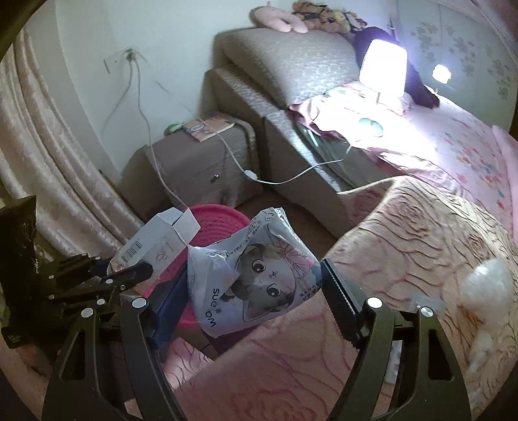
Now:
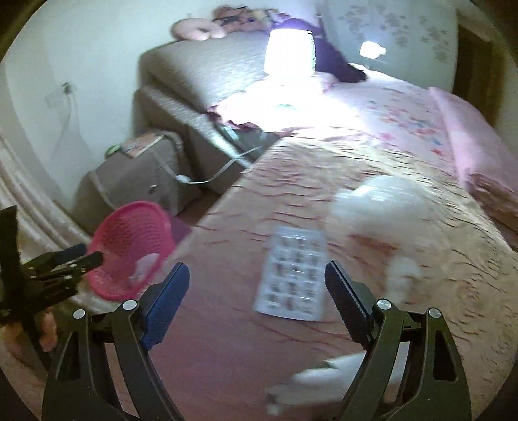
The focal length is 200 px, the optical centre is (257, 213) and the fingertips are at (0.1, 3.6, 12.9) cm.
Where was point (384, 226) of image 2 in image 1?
[484, 304]
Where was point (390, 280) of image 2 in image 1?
[472, 352]
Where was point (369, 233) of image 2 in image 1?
[473, 307]
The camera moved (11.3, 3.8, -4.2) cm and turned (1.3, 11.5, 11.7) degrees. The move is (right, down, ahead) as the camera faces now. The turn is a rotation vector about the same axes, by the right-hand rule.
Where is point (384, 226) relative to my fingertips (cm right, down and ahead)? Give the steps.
Match in image 1: (484, 304)
Lens distortion: too large to triangulate
Depth ≈ 17.5 cm
Right of the camera ≈ 13.0 cm
Down from the camera ≈ 1.4 cm
Offset = (right, down, depth) − fingertips = (13.0, 1.4, 17.5) − (0.1, 3.6, 12.9) = (12.9, -2.2, 4.6) cm
Is that point where the fingertips would close? no
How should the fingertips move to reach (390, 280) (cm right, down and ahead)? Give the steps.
Match in image 1: (472, 352)
Lens distortion: too large to triangulate
Depth ≈ 14.2 cm
Right of the camera ≈ 11.8 cm
Down from the camera ≈ 6.0 cm
Offset = (right, down, depth) − fingertips = (11.8, 6.0, 14.2) − (0.1, 3.6, 12.9) = (11.7, 2.4, 1.3) cm
Is that point where the fingertips would close? no
